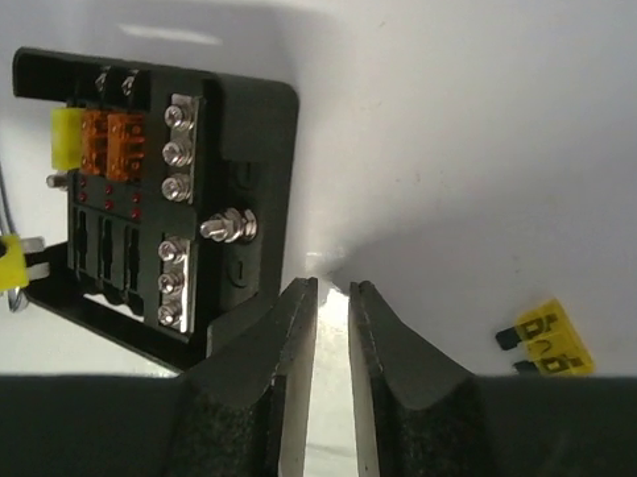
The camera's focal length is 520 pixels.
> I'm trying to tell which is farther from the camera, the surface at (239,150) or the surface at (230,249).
The surface at (230,249)
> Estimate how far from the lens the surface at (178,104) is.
~14.2 centimetres
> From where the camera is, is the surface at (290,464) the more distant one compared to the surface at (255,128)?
No
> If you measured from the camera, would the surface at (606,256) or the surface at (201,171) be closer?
The surface at (606,256)
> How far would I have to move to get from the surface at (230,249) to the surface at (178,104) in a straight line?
~4.5 centimetres
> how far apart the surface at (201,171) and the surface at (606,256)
~10.4 centimetres
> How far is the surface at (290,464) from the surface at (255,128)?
~8.8 centimetres
